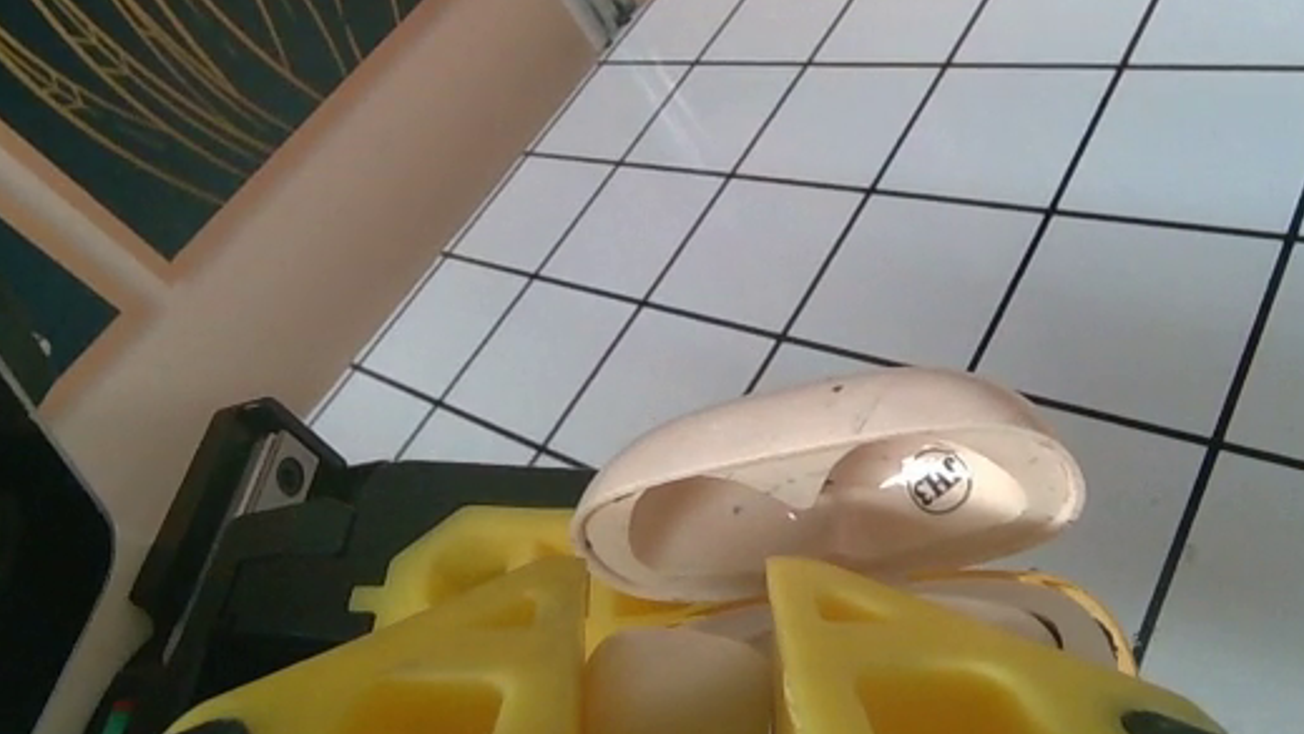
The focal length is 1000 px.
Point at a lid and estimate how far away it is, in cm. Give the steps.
Position in the image: (898, 471)
Endpoints: (573, 518), (1063, 449)
Size in pixels = √((1063 - 573)² + (518 - 449)²) = 495 px
True size ≈ 5.0 cm
Depth = focal length · true size / size in pixels = 1000 · 5.0 / 495 = 10.1 cm
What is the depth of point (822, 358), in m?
0.476
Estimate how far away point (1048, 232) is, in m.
0.459
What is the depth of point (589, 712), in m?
0.081
